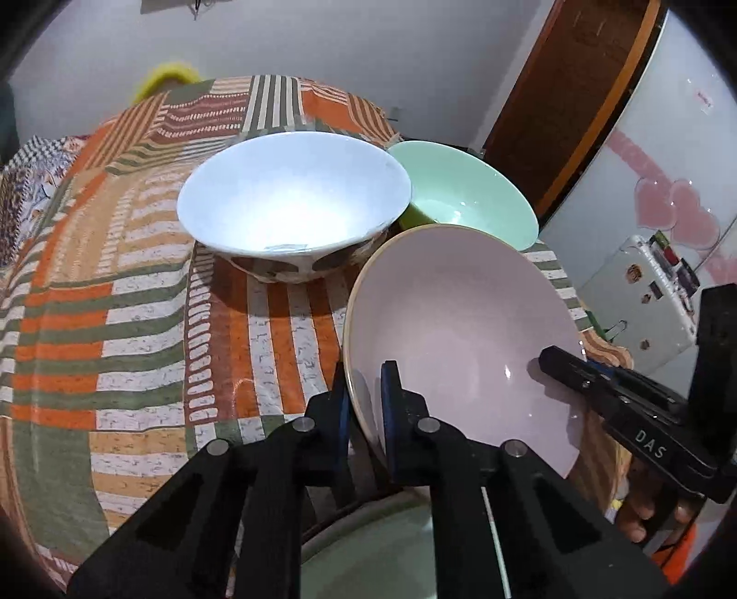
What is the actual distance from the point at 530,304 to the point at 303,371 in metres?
0.150

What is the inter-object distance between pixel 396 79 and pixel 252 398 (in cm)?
175.3

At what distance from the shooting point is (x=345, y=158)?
0.633ft

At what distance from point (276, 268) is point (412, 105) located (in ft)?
6.031

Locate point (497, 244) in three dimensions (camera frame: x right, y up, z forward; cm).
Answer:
(8.1, 3.4, 16.6)

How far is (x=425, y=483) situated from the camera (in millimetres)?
65

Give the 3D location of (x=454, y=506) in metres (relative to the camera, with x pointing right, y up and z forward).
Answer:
(0.019, -0.046, 0.048)

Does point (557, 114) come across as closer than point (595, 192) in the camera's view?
No

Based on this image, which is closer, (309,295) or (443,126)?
(309,295)

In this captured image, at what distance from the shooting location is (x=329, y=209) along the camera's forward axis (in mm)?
201

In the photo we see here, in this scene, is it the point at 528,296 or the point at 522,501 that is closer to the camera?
the point at 522,501

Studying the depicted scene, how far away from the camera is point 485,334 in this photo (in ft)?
0.582

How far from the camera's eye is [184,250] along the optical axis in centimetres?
17.2

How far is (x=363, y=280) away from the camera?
12.3 centimetres

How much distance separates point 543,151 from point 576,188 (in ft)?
2.461

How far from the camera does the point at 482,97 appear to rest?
1579 millimetres

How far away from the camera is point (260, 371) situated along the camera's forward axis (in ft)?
0.422

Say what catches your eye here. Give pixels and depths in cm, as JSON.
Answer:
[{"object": "pink bowl", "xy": [460, 332], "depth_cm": 17.6}]
